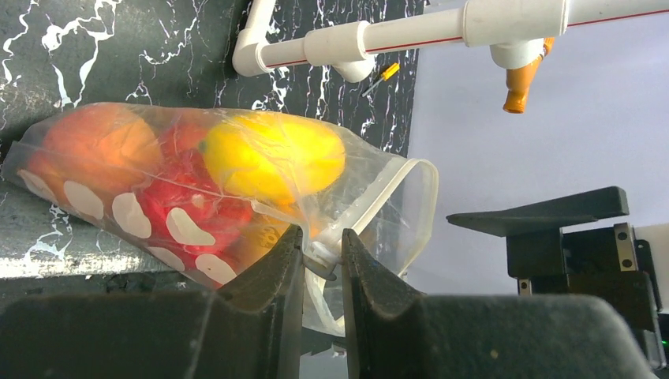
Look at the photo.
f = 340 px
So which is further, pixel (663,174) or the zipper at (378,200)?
Pixel (663,174)
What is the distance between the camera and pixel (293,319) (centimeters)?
8.1 centimeters
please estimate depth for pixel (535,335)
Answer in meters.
0.031 meters
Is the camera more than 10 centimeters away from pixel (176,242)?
Yes
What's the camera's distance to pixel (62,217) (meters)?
0.271 meters
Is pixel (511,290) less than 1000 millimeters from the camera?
Yes
